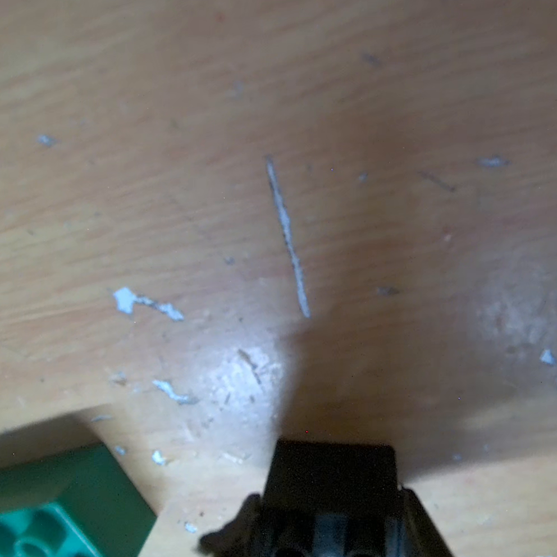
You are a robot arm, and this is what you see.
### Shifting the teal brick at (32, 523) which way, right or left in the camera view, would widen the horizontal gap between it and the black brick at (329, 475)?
left

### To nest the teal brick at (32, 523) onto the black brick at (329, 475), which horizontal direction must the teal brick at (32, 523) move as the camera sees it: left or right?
right

